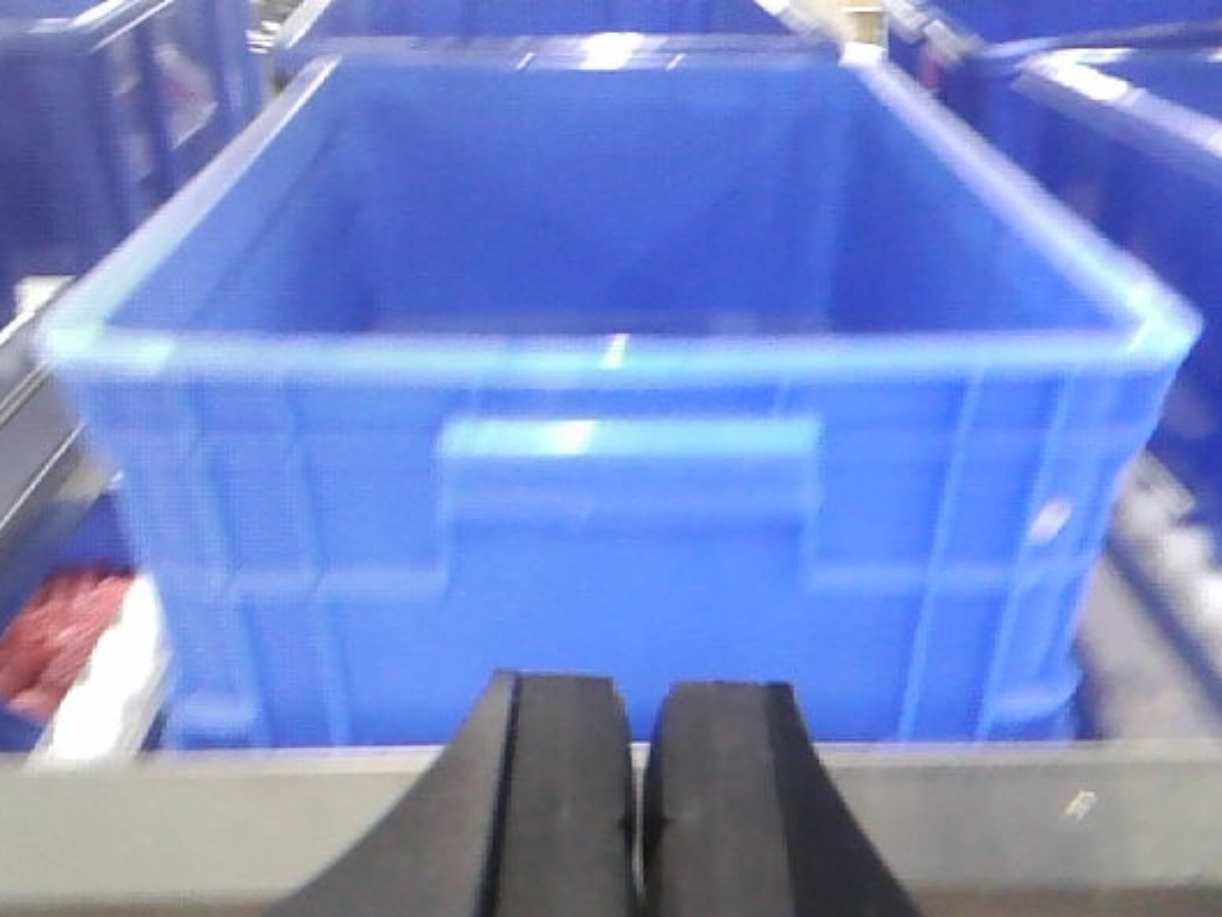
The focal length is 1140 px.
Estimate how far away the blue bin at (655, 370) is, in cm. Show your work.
Real size ≈ 30.5 cm
Edges: (57, 376), (1181, 365)
Size in pixels = √((1181 − 57)² + (376 − 365)²) = 1124 px
Depth = focal length × real size ÷ size in pixels = 1140 × 30.5 ÷ 1124 = 30.9 cm
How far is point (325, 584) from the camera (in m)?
0.352
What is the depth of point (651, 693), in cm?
36.5
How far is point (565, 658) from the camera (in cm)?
36.0
